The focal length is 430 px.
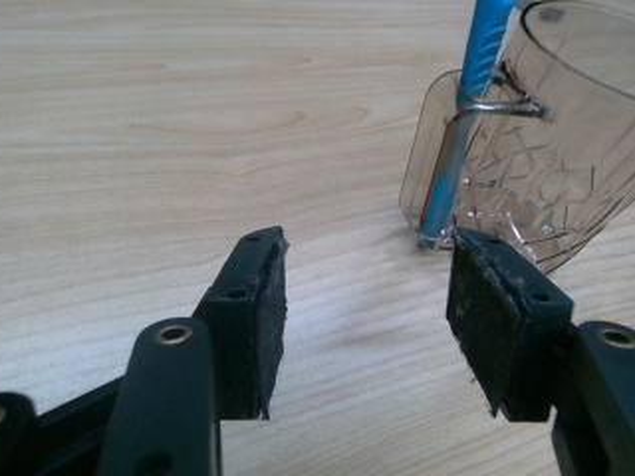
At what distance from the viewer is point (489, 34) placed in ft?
0.433

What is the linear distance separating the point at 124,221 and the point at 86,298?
4.0 centimetres

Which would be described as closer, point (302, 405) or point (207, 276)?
point (302, 405)

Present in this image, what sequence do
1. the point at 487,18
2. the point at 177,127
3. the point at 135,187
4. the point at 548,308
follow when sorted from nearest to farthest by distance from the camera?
the point at 548,308 < the point at 487,18 < the point at 135,187 < the point at 177,127

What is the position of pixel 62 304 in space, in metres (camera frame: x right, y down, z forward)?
(-0.097, 0.025, 0.166)

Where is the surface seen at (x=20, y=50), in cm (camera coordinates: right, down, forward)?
(-17.8, -11.3, 26.1)

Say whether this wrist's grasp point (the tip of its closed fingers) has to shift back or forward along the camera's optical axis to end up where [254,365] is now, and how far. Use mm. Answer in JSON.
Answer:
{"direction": "back", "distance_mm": 36}

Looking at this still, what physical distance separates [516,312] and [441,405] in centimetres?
10.4

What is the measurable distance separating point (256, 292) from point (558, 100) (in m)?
0.123

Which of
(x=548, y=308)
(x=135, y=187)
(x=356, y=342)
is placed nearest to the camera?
(x=548, y=308)

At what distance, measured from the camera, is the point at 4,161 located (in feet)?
0.675

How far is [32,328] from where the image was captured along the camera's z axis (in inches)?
6.25

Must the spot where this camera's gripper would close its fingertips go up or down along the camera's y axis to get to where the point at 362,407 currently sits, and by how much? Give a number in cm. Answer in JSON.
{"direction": "down", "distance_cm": 5.5}

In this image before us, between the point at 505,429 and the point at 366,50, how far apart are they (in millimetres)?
273

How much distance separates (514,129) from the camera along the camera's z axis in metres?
0.154

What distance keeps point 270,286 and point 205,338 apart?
0.021m

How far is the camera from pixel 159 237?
0.192 meters

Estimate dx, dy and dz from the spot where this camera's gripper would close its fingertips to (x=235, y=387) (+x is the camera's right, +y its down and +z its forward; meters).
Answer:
(-0.027, 0.020, -0.035)

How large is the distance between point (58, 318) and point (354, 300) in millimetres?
115

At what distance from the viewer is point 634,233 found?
0.242m

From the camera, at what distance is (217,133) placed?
0.791 feet

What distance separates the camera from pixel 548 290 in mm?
75

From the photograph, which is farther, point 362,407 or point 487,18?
point 362,407

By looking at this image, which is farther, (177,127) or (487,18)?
(177,127)

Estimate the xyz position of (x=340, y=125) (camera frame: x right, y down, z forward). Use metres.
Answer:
(0.014, -0.068, 0.263)

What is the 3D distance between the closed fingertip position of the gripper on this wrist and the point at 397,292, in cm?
8.5

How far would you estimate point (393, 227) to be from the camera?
217 millimetres
